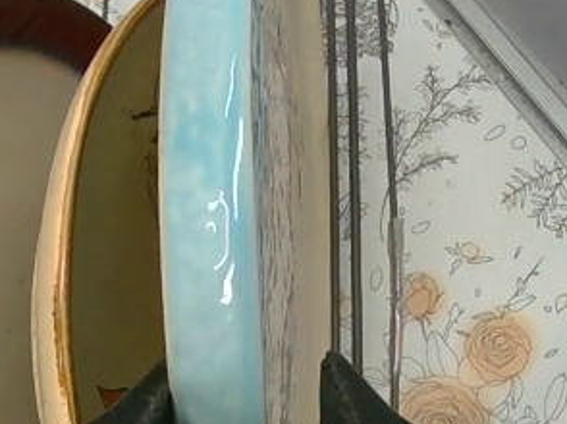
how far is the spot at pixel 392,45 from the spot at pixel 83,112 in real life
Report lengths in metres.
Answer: About 0.240 m
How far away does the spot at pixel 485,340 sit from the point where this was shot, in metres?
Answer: About 0.321 m
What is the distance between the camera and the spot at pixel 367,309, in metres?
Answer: About 0.330 m
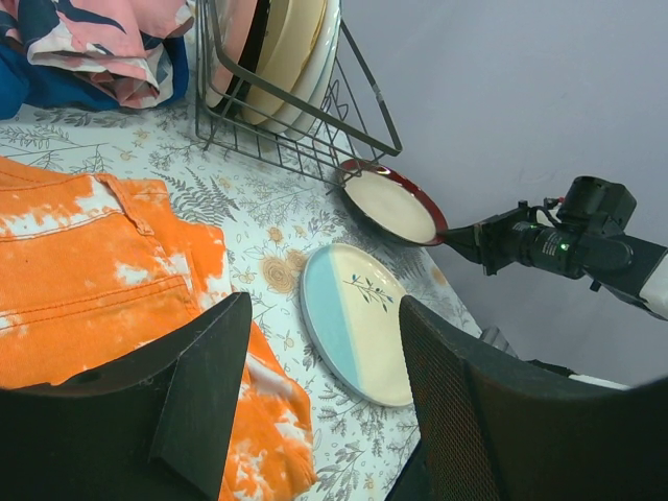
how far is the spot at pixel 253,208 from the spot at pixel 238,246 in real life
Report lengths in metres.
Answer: About 0.068 m
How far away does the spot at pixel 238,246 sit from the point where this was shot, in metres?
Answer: About 0.420 m
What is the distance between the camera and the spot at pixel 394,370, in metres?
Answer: About 0.475 m
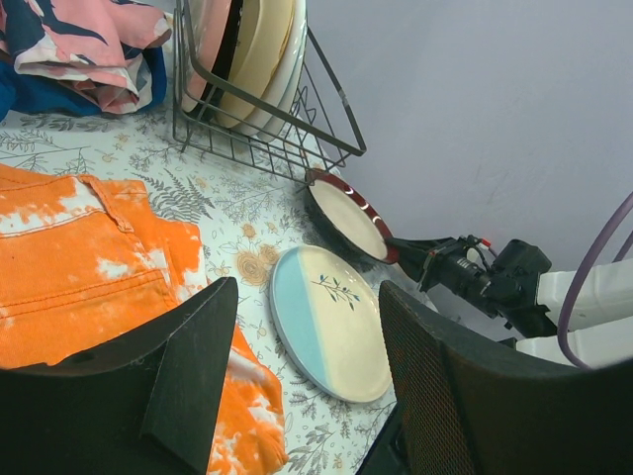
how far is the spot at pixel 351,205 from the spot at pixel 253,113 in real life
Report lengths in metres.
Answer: About 0.277 m
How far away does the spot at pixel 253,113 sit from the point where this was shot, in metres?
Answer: About 0.476 m
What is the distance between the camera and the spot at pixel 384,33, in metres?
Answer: About 0.708 m
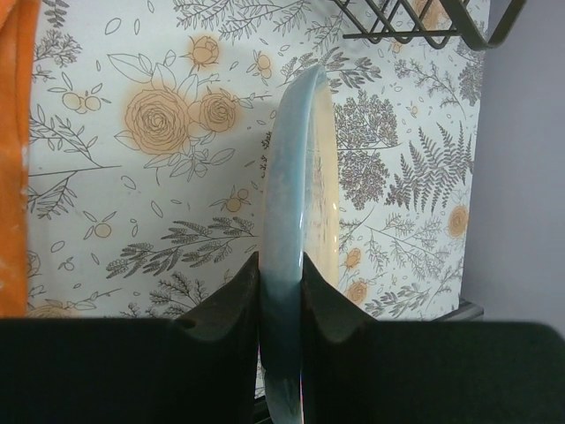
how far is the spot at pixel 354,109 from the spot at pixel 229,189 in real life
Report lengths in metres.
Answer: About 0.137 m
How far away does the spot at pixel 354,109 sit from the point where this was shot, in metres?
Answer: About 0.305 m
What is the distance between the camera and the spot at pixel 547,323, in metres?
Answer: About 0.415 m
